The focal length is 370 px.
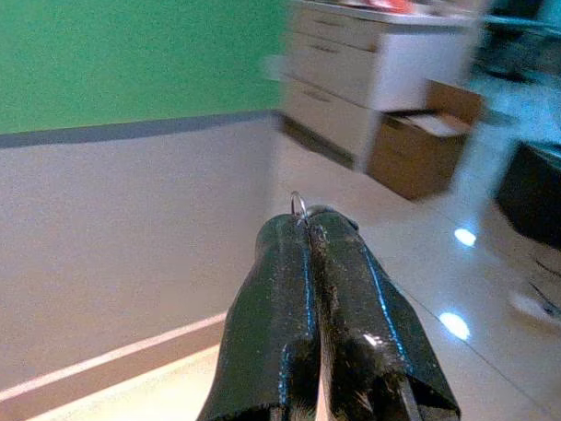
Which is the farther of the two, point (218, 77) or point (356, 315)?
point (218, 77)

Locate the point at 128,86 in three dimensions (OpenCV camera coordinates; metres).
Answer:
(-0.221, -0.181, 0.537)

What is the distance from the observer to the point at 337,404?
0.06 m

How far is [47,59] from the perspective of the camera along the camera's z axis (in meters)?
0.47

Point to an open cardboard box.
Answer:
(426, 138)

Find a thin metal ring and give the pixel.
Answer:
(298, 205)

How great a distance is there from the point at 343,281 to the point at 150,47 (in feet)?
1.81

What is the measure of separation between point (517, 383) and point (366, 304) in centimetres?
110.0

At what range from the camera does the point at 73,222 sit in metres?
0.62

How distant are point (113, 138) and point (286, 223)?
1.853 feet

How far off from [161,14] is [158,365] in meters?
0.77

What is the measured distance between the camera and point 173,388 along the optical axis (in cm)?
85.0

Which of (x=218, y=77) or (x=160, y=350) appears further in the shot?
(x=160, y=350)

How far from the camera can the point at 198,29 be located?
1.769ft

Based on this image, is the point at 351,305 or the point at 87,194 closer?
the point at 351,305

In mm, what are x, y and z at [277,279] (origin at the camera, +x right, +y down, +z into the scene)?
(-1, 12, 65)

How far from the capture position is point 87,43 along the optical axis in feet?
1.59

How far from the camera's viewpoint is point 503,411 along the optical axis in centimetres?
85.5

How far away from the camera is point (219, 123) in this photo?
0.65 metres
